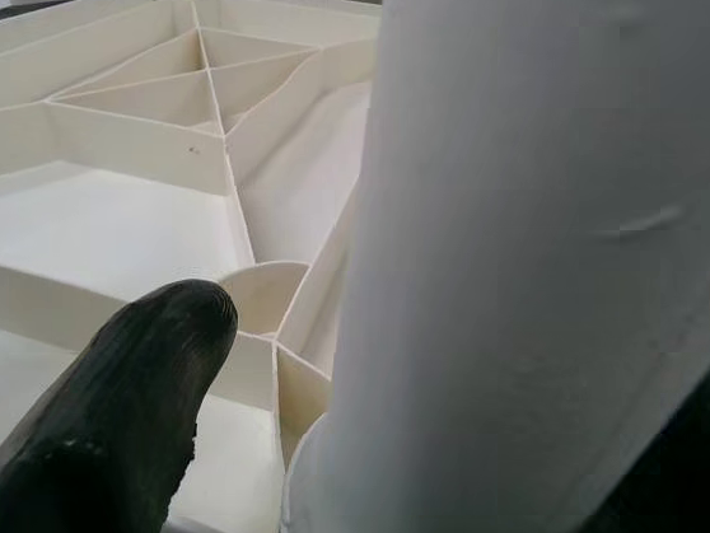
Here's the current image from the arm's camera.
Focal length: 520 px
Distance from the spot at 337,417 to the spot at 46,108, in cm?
23.3 centimetres
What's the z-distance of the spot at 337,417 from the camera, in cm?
6.6 centimetres
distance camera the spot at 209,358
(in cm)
7.9 centimetres
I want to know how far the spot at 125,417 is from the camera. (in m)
0.061 metres
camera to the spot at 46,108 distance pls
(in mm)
228 millimetres
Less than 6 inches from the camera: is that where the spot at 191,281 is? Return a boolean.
true
